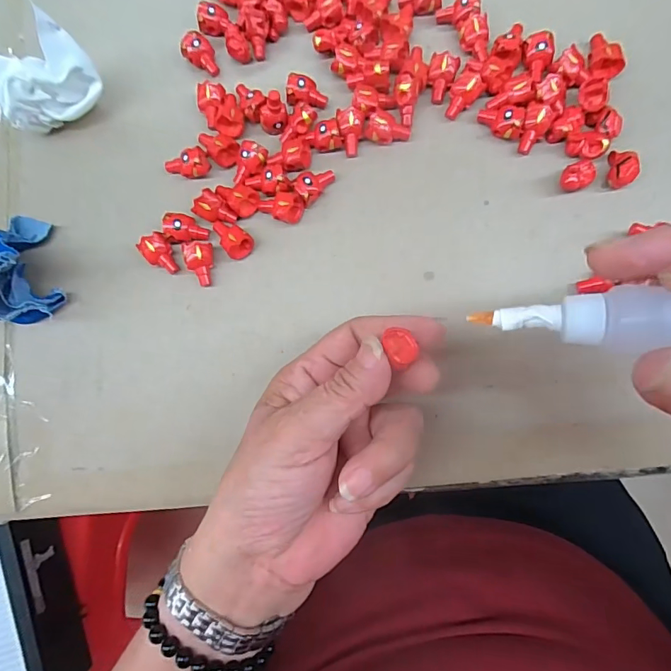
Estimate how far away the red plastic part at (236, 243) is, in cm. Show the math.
Opposite edges: (217, 221), (245, 258)
Real size ≈ 2.7 cm
Size in pixels = √((245 - 217)² + (258 - 221)²) = 46 px
Focal length ≈ 460 px
Depth = focal length · real size / size in pixels = 460 · 2.7 / 46 = 27.0 cm
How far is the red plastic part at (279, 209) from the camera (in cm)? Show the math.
Opposite edges: (258, 208), (305, 208)
Real size ≈ 2.7 cm
Size in pixels = 305 - 258 = 47 px
Depth = focal length · real size / size in pixels = 460 · 2.7 / 47 = 26.4 cm
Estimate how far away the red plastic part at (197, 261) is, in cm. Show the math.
Opposite edges: (196, 240), (202, 286)
Real size ≈ 2.7 cm
Size in pixels = √((202 - 196)² + (286 - 240)²) = 46 px
Depth = focal length · real size / size in pixels = 460 · 2.7 / 46 = 27.0 cm
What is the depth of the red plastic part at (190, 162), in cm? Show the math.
Opposite edges: (164, 164), (211, 164)
Real size ≈ 2.8 cm
Size in pixels = 211 - 164 = 47 px
Depth = focal length · real size / size in pixels = 460 · 2.8 / 47 = 27.4 cm
